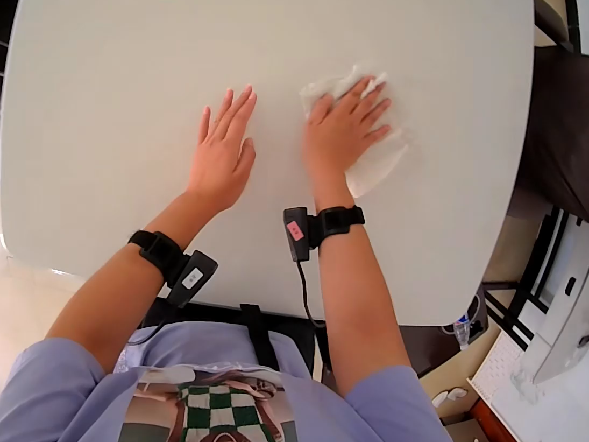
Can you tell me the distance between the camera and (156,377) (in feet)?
0.839

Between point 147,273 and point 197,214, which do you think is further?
point 197,214

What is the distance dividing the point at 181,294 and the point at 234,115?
226mm

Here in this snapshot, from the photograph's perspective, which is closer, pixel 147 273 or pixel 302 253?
pixel 147 273

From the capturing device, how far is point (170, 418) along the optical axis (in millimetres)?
197

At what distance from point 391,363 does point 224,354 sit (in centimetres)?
21.1

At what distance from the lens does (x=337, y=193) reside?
44.0cm

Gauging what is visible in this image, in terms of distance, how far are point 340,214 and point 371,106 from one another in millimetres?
180

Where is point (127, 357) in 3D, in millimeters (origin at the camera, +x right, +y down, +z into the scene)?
(-223, 196, 389)

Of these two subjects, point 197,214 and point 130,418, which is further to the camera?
point 197,214

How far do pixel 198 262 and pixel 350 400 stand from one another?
0.737 feet

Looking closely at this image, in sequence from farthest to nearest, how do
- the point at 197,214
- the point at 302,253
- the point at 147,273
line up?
1. the point at 302,253
2. the point at 197,214
3. the point at 147,273

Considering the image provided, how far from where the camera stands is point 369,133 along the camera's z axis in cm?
47.8

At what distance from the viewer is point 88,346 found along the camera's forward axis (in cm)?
25.6

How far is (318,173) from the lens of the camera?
1.437 feet

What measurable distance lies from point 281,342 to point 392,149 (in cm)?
33.6

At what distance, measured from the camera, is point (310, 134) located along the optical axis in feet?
1.442

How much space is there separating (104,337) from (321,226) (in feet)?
0.931

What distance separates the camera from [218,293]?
21.19 inches

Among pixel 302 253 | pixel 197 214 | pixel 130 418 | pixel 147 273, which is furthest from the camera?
pixel 302 253

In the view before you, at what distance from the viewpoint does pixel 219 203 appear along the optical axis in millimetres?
390

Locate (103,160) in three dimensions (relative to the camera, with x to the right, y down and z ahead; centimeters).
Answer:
(-54.6, -17.3, 82.5)

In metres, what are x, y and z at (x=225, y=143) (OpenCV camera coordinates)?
(-0.080, -0.091, 0.376)
